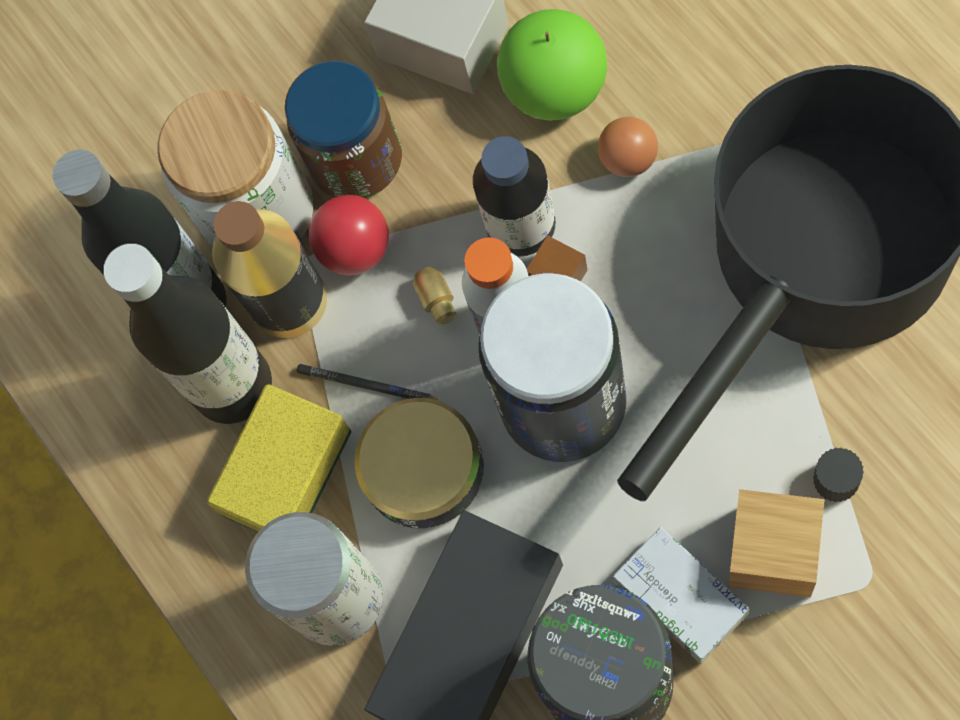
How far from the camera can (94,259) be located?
108.5 centimetres

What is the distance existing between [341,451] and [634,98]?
1.100 ft

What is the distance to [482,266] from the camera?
3.506ft

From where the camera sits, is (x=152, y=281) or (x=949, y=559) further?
(x=949, y=559)

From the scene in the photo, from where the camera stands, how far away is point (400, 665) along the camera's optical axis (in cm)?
108.4

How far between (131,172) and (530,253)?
311 millimetres

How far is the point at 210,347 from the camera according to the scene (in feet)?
3.500

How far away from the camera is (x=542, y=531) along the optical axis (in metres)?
1.142

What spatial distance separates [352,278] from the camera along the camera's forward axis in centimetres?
121.6

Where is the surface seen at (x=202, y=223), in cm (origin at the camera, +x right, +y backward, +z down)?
(-19.2, -116.4, -9.4)

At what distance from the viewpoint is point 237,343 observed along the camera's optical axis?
110.9 centimetres

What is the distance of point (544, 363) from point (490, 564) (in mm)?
154

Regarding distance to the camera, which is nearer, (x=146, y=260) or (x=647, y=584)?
(x=146, y=260)

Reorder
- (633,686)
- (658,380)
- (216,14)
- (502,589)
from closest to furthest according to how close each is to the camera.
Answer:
1. (633,686)
2. (502,589)
3. (658,380)
4. (216,14)

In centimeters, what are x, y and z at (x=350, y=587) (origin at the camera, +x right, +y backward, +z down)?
(-8.0, -103.9, 14.0)

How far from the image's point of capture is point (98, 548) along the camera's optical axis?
209.3 cm

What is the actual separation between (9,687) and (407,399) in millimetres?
1108

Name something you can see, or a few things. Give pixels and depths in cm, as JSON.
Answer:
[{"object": "cube", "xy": [776, 543], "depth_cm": 106.7}, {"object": "ball", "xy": [349, 235], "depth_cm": 116.7}]
